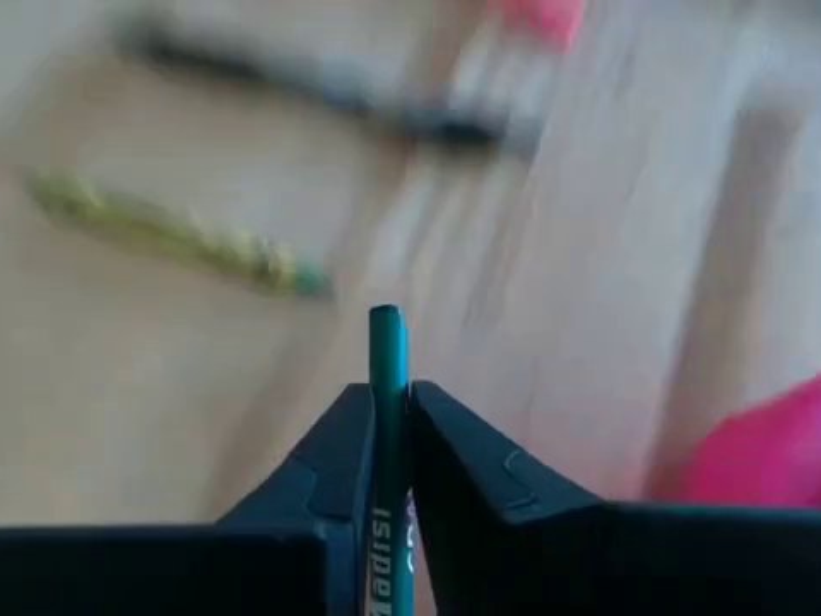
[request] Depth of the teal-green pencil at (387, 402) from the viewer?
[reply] 3.8 inches
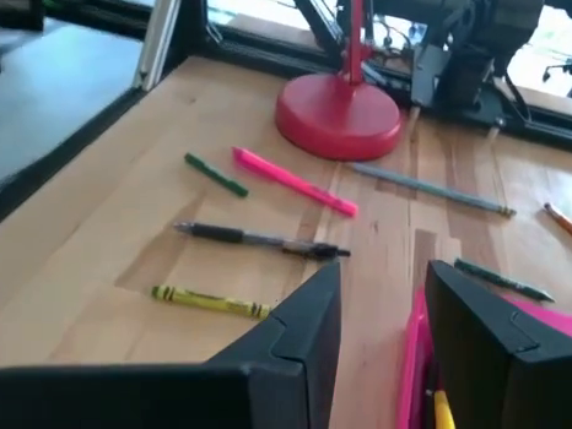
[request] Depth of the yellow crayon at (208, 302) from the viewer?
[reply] 10.7 inches
